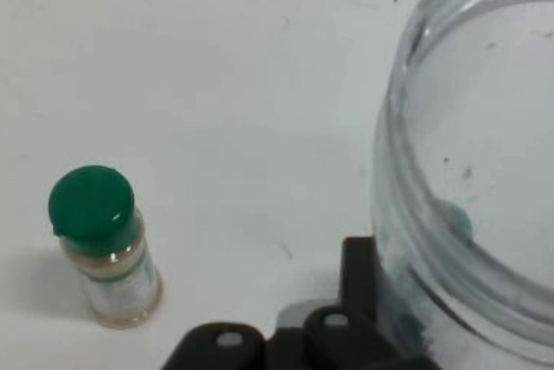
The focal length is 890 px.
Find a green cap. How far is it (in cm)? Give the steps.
Position in the image: (90, 207)
Opposite edges: (85, 166), (98, 255)
Size in pixels = sqrt((98 - 85)**2 + (255 - 166)**2) = 90 px
True size ~ 4.0 cm
Distance from the camera = focal length * true size / size in pixels = 890 * 4.0 / 90 = 39.6 cm
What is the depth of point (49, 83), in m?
0.550
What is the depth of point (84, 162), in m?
0.521
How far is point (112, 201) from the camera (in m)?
0.392
